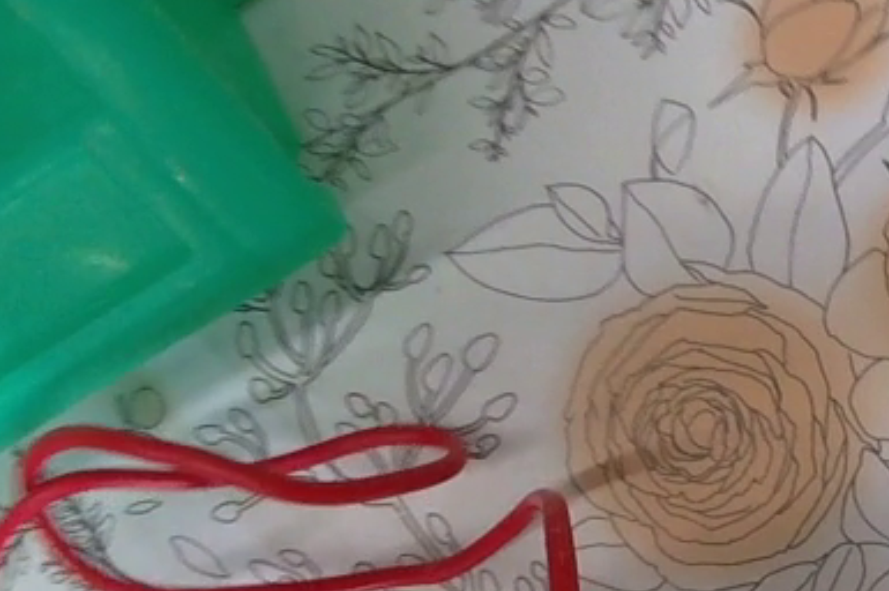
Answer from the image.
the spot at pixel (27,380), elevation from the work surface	3.2 cm.
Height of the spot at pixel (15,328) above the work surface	3.6 cm.
